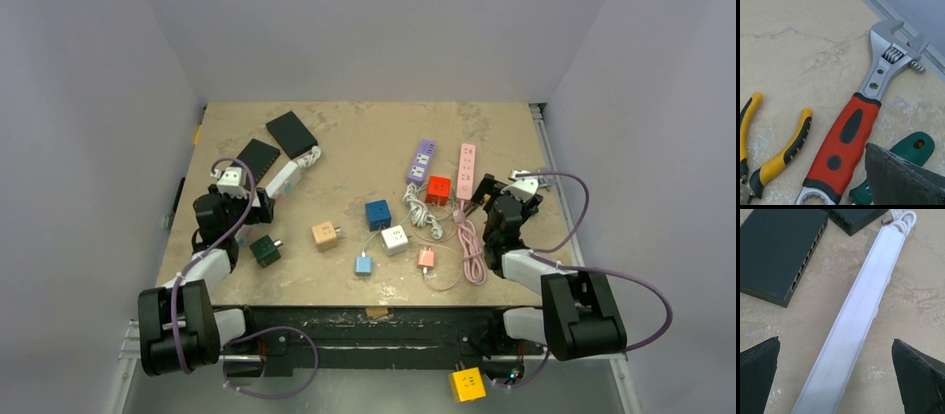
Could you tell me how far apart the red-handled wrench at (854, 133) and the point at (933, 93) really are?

Around 10.4 cm.

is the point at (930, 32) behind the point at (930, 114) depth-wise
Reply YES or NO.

YES

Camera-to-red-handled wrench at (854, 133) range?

I'd say 25.8 cm.

